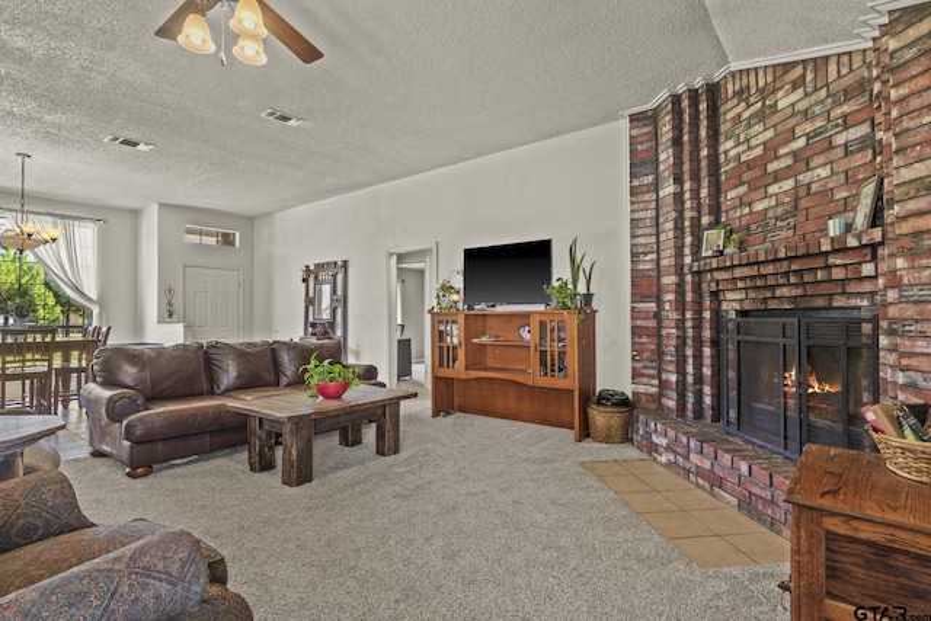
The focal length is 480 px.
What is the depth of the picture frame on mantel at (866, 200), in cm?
229.5
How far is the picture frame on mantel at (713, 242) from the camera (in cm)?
336.2
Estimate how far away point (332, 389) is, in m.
3.357
